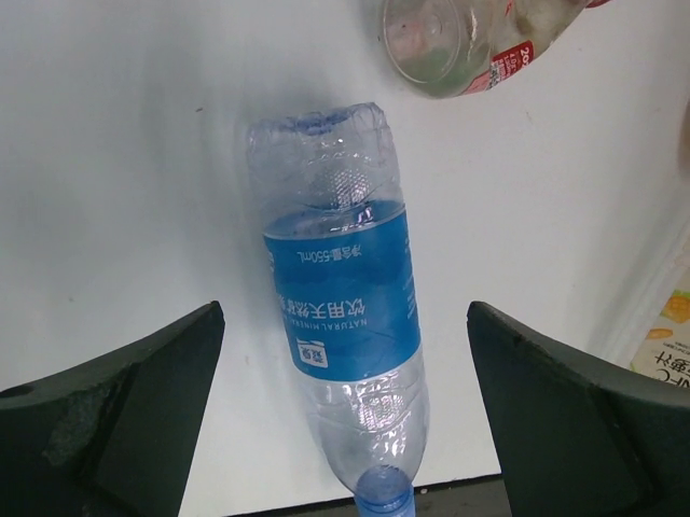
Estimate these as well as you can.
Q1. Does the blue-labelled bottle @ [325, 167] lie closer than 10 centimetres to the tips of the claw? (yes/no)
A1. Yes

